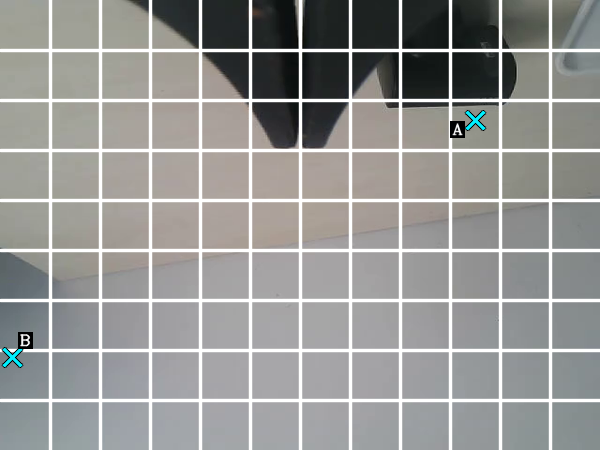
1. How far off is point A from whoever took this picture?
49 cm
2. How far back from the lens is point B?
66 cm
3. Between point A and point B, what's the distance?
68 cm
